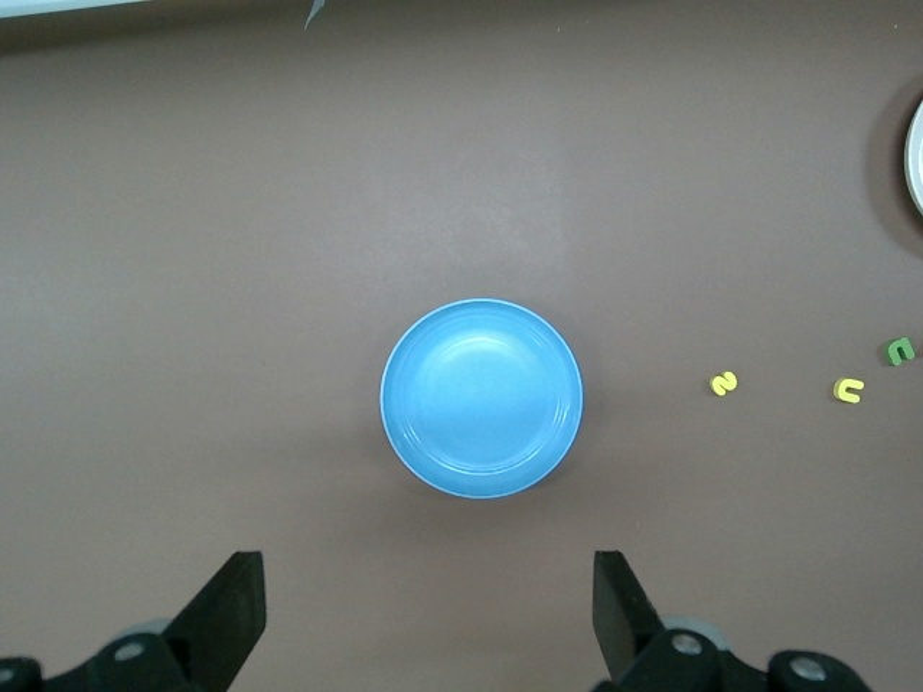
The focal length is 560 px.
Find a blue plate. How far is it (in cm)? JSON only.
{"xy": [482, 389], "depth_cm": 56.4}
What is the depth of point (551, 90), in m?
0.55
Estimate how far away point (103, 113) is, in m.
0.55
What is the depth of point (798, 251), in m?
0.56
